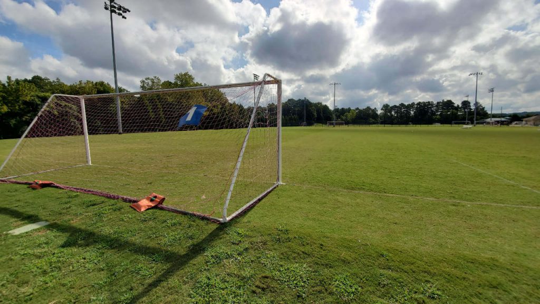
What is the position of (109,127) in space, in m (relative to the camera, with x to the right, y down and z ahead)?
(-11.23, -1.72, 14.81)

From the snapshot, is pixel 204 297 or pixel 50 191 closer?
pixel 204 297

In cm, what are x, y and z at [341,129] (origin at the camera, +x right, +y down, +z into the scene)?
(1321, -421, 3875)

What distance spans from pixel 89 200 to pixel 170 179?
1.69 metres

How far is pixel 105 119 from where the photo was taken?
1319cm

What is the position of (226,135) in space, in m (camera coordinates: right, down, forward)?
(-3.92, -1.50, 19.03)

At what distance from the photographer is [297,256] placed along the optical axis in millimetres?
2354

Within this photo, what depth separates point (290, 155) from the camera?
9.28m

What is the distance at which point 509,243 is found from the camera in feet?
8.45

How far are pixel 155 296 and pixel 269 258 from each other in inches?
43.6

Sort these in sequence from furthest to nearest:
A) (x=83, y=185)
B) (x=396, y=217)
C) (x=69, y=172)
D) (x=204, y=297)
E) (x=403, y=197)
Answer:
(x=69, y=172)
(x=83, y=185)
(x=403, y=197)
(x=396, y=217)
(x=204, y=297)

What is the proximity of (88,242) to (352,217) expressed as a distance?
357 cm

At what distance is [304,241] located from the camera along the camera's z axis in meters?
2.59

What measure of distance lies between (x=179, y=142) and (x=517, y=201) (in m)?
15.3

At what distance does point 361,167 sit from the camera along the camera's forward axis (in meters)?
6.62

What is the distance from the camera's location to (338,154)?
366 inches

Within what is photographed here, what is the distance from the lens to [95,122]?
14469mm

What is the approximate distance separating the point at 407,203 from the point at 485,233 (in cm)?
109

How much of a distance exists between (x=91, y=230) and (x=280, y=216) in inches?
104

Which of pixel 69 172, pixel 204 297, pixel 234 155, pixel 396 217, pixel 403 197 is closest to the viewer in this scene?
pixel 204 297

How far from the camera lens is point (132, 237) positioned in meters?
2.74

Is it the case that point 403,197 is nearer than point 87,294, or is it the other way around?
point 87,294

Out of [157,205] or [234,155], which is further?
[234,155]
